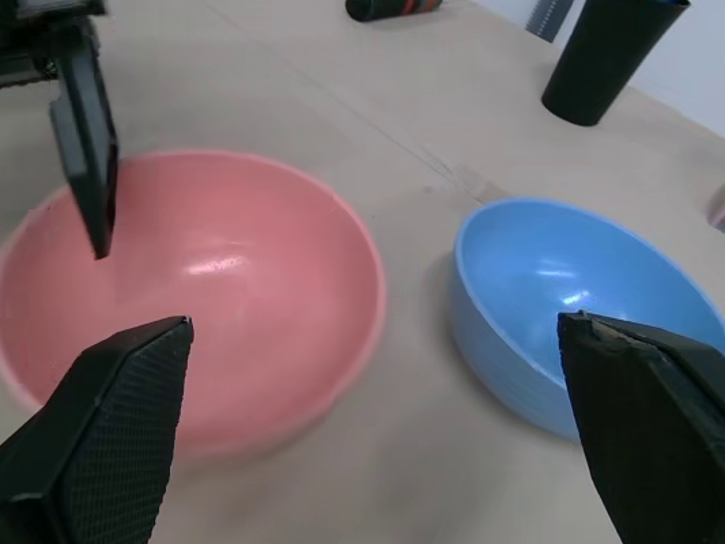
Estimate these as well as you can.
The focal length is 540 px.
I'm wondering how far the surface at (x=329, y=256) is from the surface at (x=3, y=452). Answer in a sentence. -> The direct distance between the surface at (x=3, y=452) and the surface at (x=329, y=256) works out to 7.7 in.
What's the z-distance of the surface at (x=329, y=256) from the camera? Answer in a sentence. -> The surface at (x=329, y=256) appears at a camera distance of 9.8 in.
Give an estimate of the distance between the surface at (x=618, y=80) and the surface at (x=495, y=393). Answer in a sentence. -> The Euclidean distance from the surface at (x=618, y=80) to the surface at (x=495, y=393) measures 14.9 in.
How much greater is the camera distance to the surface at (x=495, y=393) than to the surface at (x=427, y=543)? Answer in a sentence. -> The surface at (x=495, y=393) sits deeper in the scene than the surface at (x=427, y=543), by 1.3 in.
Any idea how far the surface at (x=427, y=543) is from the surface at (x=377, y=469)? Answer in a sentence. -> Measured point to point, the surface at (x=427, y=543) and the surface at (x=377, y=469) are 1.3 in apart.
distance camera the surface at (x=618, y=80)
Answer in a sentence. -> Measured from the camera, the surface at (x=618, y=80) is 19.4 in away.
